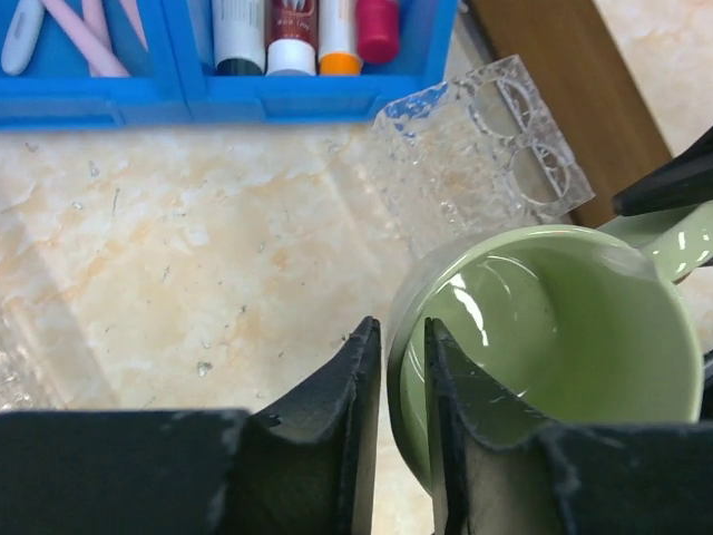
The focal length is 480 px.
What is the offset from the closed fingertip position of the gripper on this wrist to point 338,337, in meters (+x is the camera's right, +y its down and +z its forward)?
(-0.026, 0.027, 0.176)

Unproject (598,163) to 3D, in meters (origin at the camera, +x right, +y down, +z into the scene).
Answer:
(0.179, -0.077, 0.340)

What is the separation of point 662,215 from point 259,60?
265 mm

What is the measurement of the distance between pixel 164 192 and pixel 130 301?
73mm

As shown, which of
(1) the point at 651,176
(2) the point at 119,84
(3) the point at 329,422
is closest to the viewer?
(3) the point at 329,422

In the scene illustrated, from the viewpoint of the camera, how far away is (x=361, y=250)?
1.101 feet

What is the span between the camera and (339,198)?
0.340 metres

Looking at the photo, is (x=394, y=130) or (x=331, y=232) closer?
(x=394, y=130)

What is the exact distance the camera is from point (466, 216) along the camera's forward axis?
0.348 meters

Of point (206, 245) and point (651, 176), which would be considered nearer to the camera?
point (651, 176)

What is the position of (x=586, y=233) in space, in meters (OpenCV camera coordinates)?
(0.065, -0.010, 0.131)

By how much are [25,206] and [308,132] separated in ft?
0.597

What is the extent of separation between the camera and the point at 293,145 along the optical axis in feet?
1.121

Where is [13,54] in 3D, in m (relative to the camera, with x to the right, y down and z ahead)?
(-0.211, -0.132, 0.316)

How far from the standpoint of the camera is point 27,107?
0.280 metres

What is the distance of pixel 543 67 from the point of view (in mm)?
348

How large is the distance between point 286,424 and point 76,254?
292 mm

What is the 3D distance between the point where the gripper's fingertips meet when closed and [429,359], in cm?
2.8

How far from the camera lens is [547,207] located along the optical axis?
10.65 inches

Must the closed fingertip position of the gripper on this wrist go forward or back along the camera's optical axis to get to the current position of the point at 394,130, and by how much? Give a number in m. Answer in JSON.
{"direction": "forward", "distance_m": 0.120}

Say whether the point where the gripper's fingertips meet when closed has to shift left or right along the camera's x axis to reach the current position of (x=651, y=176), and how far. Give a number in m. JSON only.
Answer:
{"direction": "right", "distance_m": 0.081}

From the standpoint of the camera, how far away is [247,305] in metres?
0.321

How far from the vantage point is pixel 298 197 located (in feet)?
1.103

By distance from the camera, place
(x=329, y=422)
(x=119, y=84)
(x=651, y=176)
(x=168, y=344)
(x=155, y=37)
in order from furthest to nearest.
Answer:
1. (x=168, y=344)
2. (x=119, y=84)
3. (x=155, y=37)
4. (x=651, y=176)
5. (x=329, y=422)

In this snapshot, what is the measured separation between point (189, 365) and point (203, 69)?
0.176 metres

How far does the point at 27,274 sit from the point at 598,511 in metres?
0.351
